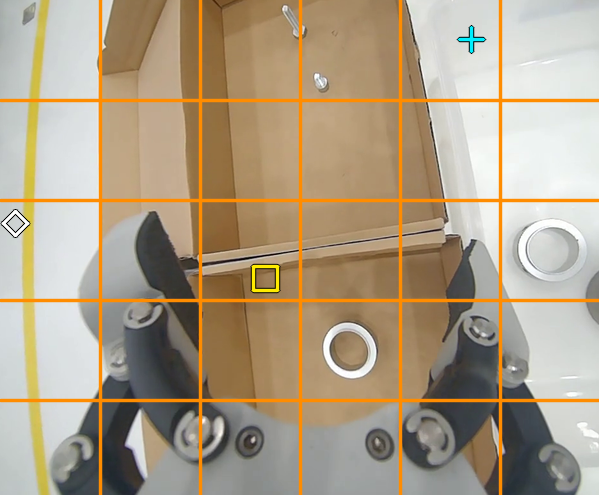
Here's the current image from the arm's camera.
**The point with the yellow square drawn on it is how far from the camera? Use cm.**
32.4 cm

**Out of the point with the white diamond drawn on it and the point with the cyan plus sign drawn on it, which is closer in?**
the point with the cyan plus sign drawn on it

